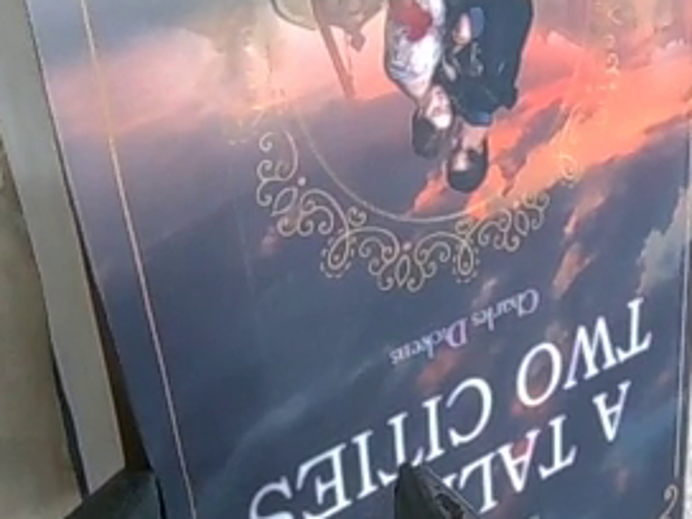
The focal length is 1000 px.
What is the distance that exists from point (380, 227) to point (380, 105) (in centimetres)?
2.0

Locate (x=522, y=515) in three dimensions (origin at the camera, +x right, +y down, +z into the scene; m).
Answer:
(0.038, 0.055, 0.211)

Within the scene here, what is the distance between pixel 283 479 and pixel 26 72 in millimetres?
77

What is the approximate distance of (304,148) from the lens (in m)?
0.15

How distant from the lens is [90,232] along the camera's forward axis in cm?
13.3

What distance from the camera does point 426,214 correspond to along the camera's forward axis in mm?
174

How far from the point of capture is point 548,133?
0.19 metres

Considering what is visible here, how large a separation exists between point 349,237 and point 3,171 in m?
0.06

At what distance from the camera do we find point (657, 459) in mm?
238

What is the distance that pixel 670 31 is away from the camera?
0.667ft

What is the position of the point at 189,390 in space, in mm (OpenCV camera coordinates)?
(-24, 20, 148)

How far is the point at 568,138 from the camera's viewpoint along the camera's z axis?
193 mm

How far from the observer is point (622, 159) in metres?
0.20

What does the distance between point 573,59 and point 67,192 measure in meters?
0.10

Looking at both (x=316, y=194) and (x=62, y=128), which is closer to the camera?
(x=62, y=128)

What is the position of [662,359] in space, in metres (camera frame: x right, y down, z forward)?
(0.071, 0.023, 0.230)

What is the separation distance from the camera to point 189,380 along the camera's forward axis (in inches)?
5.82

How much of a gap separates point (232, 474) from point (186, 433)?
1.2 cm

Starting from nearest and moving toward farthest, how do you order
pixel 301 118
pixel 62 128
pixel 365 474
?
pixel 62 128 < pixel 301 118 < pixel 365 474

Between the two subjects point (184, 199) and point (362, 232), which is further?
point (362, 232)

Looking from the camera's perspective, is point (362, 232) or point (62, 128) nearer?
point (62, 128)

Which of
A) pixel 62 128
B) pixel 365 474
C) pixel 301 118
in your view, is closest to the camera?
pixel 62 128
